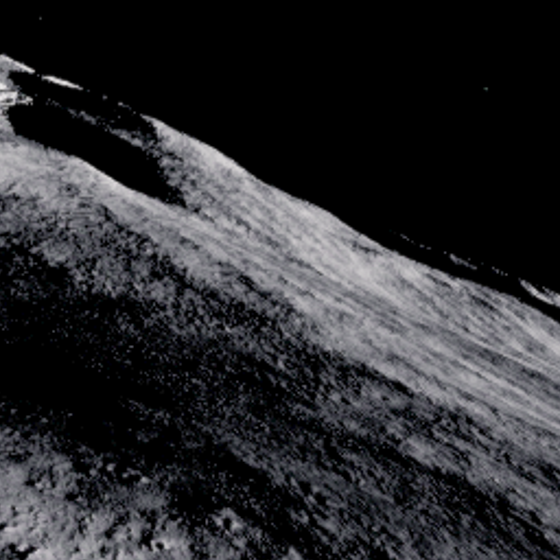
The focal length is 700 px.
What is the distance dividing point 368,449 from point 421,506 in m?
8.46

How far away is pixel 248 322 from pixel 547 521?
44728 mm

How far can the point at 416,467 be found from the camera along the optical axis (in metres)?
40.3

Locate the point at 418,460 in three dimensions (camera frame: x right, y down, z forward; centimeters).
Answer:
(871, 1112, 4207)

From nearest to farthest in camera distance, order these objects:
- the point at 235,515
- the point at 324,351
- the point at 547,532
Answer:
the point at 235,515
the point at 547,532
the point at 324,351

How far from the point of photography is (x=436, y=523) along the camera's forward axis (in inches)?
1217

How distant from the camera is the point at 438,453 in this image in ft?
149

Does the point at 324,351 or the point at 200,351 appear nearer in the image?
the point at 200,351

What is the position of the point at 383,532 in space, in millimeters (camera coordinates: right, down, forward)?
(4342, 10212, 27903)

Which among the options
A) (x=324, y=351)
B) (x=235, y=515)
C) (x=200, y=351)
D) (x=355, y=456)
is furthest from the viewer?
(x=324, y=351)

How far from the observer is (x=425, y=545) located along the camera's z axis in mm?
27651

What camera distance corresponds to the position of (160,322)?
209 feet

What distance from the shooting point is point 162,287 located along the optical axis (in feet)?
261

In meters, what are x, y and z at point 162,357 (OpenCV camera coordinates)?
(-7.99, 5.71, 51.90)

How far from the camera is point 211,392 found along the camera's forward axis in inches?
1788

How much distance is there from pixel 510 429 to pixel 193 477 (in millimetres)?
46626

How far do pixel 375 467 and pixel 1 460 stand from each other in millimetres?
19599

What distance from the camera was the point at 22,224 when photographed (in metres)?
84.1

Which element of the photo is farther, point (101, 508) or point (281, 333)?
point (281, 333)

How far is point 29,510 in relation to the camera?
21333mm

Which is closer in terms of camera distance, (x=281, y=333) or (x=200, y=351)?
(x=200, y=351)

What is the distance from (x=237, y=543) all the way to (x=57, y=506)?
5.57m

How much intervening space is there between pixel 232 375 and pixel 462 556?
88.4ft
